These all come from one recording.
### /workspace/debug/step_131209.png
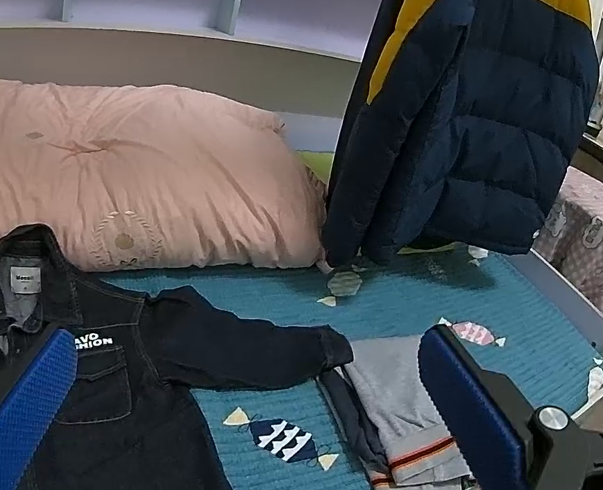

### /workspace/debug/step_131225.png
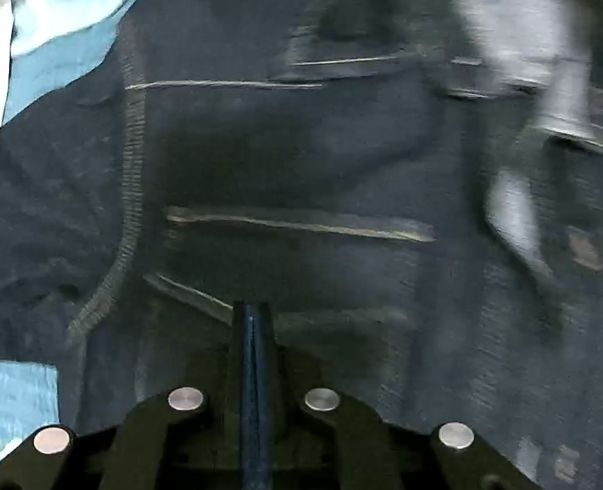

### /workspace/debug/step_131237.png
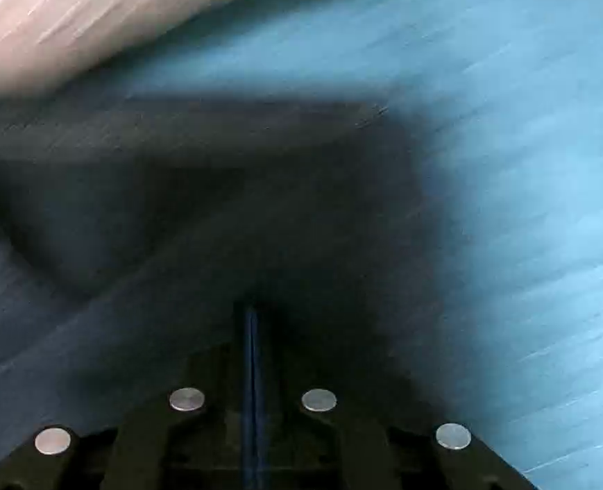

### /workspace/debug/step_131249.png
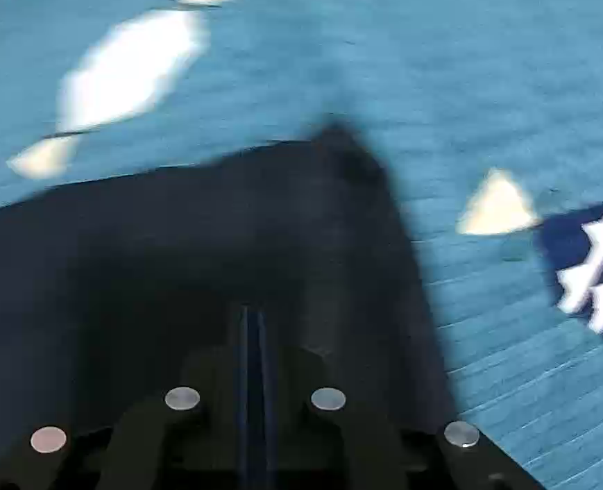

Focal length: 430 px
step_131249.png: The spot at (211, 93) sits 8.0 in from the camera.
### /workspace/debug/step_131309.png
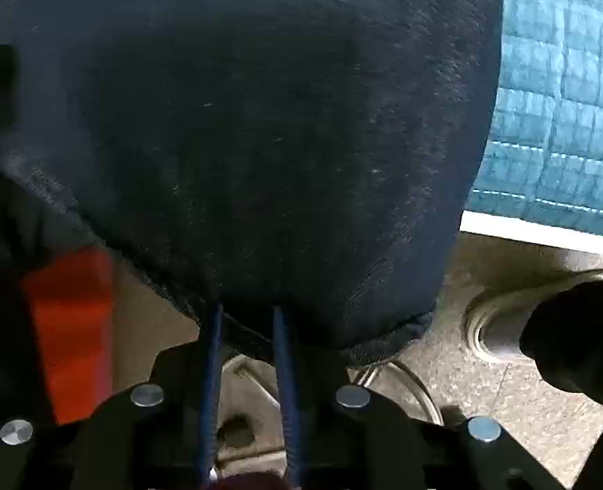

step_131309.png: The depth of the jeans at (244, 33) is 4.6 in.
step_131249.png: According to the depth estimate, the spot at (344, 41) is 8.2 in from the camera.
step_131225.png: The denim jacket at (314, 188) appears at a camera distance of 7.6 in.
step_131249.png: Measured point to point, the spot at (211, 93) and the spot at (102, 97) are 2.5 in apart.
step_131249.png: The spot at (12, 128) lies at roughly 8.3 in from the camera.
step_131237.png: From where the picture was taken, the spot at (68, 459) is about 2.4 in away.
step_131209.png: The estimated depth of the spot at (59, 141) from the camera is 28.5 in.
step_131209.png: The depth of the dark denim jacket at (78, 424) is 19.4 in.
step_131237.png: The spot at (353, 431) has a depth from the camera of 2.9 in.
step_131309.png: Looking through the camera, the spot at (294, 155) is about 4.8 in away.
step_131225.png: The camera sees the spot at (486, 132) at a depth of 6.8 in.
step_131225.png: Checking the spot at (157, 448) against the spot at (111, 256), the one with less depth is the spot at (157, 448).
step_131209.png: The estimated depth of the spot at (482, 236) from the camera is 36.1 in.
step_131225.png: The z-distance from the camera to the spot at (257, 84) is 7.9 in.
